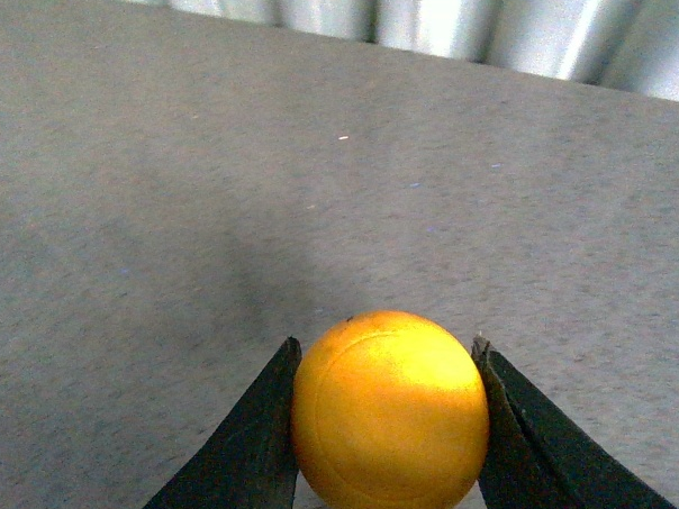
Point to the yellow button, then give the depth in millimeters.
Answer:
(389, 414), 79 millimeters

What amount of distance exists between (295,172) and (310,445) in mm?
345

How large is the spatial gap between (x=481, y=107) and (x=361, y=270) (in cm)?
24.9

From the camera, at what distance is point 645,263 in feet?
1.121

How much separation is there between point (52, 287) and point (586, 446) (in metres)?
0.362

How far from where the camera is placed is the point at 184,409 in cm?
27.3

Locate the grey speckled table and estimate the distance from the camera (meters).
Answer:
[207,208], 0.378 meters

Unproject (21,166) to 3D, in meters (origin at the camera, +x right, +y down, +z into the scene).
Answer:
(-0.293, -0.081, 0.412)

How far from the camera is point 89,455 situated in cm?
25.6

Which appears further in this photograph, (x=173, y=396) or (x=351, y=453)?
(x=173, y=396)

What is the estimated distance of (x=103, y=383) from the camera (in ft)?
0.929

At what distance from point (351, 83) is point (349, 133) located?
8.8cm

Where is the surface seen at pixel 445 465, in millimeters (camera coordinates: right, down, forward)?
(18, 37, 77)

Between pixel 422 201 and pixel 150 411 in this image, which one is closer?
pixel 150 411

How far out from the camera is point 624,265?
0.341 m

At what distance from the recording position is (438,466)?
7.7cm

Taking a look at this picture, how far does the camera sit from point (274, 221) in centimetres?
36.8

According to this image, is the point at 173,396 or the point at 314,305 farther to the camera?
the point at 314,305

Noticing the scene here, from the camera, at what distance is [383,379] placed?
8.1 centimetres
